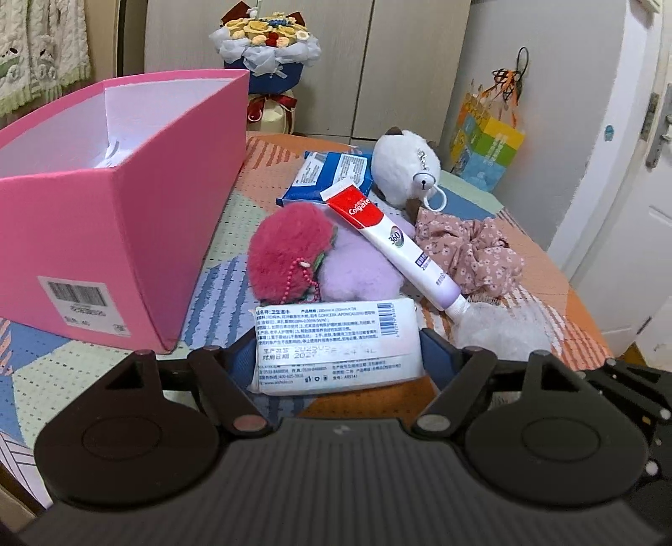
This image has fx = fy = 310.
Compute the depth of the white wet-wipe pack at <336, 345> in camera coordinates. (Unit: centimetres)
I'd say 13.5 centimetres.

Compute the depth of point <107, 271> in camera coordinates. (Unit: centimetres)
I'd say 10.4 centimetres.

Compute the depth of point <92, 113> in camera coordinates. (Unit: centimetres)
I'd say 26.2 centimetres.

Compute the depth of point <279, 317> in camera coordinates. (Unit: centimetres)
I'd say 13.6 centimetres.

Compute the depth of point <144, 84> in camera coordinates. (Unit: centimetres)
I'd say 28.2 centimetres.

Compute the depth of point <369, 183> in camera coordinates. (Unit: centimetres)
I'd say 32.0 centimetres.

